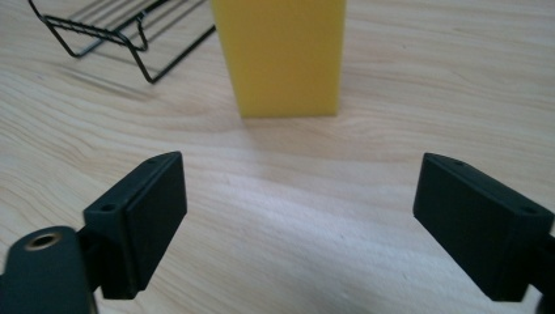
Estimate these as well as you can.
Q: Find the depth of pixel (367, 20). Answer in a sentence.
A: The distance between the lens and pixel (367, 20) is 27.2 centimetres.
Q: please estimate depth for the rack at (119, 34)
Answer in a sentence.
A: Seen from the camera, the rack at (119, 34) lies at a depth of 20.9 centimetres.
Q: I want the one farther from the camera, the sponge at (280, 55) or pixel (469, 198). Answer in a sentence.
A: Between the sponge at (280, 55) and pixel (469, 198), the greater distance from the camera belongs to the sponge at (280, 55).
